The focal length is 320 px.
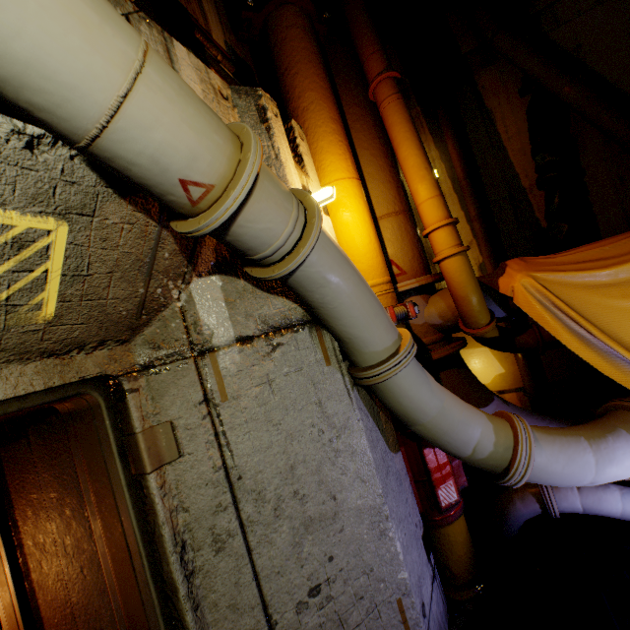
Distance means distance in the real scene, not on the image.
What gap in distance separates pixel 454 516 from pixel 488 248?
2.93m

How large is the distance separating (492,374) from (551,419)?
1.06 meters

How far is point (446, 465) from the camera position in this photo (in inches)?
102

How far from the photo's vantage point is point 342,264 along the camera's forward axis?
63.8 inches

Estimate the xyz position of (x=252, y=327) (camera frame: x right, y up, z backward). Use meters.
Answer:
(-0.36, -0.07, -1.80)

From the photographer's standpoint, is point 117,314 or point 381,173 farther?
point 381,173

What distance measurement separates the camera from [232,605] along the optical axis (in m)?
1.54

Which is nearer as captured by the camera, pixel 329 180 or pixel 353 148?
pixel 329 180

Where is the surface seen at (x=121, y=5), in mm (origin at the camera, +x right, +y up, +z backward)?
(-825, 1321, -1344)

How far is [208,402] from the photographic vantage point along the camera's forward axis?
1.64 m

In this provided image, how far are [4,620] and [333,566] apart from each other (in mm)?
2354

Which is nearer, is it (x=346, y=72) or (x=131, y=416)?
(x=131, y=416)

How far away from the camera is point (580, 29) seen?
3496 mm

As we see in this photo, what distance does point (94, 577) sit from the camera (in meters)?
1.71

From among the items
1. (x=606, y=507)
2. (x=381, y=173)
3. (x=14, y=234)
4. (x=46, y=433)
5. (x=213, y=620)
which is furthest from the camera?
(x=381, y=173)

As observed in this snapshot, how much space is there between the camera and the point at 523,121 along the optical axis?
12.4 feet

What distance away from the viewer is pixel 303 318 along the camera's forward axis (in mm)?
1948

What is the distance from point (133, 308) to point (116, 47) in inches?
39.0

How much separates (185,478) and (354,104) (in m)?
3.73

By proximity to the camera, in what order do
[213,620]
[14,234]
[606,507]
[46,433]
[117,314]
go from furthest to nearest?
[606,507] > [46,433] > [213,620] > [117,314] > [14,234]

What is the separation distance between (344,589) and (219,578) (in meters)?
0.73

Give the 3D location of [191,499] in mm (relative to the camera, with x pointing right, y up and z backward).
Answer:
(-601, -898, -1533)

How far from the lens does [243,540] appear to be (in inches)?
63.1
